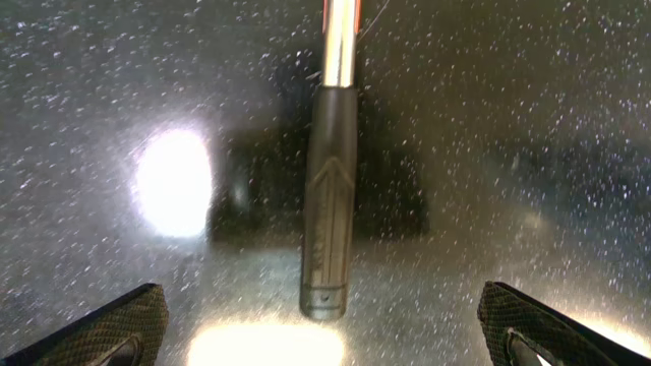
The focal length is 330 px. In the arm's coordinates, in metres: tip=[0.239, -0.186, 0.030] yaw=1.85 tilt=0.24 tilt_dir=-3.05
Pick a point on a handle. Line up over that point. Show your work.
Handle: pixel (330, 224)
Going straight down, the gripper lands at: (323, 266)
Offset right in the picture ≈ 0.002 m
Offset up in the picture ≈ 0.015 m
Picture right, in the arm's axes = (cos(yaw), sin(yaw)) = (cos(1.85), sin(1.85)) = (-0.276, 0.961)
Picture up, in the arm's axes = (-sin(yaw), cos(yaw)) = (-0.961, -0.276)
Move = offset right · picture right + offset up · picture up = 0.002 · (-0.276, 0.961) + 0.015 · (-0.961, -0.276) = (-0.015, -0.002) m
Goal = tip + move = (0.239, -0.186) + (-0.015, -0.002) = (0.224, -0.188) m
Distance to move = √((-0.015)² + (-0.002)²) = 0.015 m
Lined up before the move (within 0.02 m)? 0.015 < 0.02, so yes
